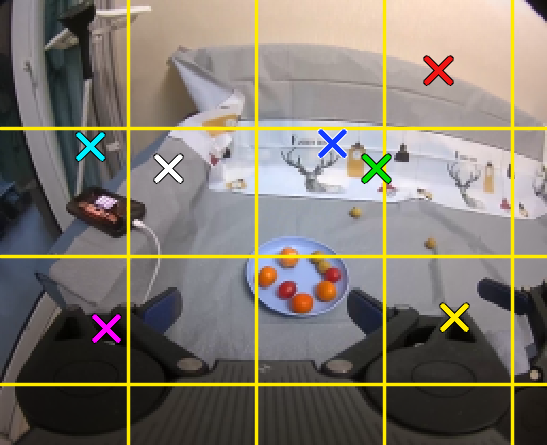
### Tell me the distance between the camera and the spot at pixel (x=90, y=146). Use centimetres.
The camera is 73 cm from the spot at pixel (x=90, y=146).

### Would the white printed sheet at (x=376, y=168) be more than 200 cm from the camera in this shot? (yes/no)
no

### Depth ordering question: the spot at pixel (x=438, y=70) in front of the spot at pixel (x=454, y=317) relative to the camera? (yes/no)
no

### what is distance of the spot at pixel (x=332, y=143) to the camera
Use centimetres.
About 76 cm.

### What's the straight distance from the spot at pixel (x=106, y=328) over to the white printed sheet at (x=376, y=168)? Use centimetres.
Approximately 86 cm.

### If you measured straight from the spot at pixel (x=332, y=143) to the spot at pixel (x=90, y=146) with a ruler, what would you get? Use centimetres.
I get 85 cm.

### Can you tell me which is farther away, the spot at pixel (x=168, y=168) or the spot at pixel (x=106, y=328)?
The spot at pixel (x=168, y=168) is deeper.

